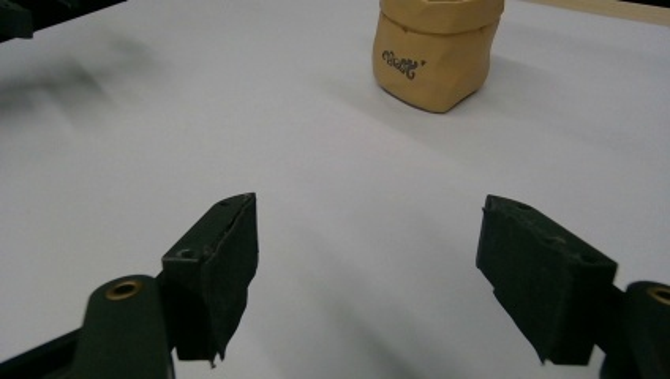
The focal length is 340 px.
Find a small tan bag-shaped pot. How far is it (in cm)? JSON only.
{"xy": [433, 38], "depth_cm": 20.8}
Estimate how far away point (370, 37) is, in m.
0.335
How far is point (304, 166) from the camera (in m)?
0.224
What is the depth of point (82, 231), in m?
0.213
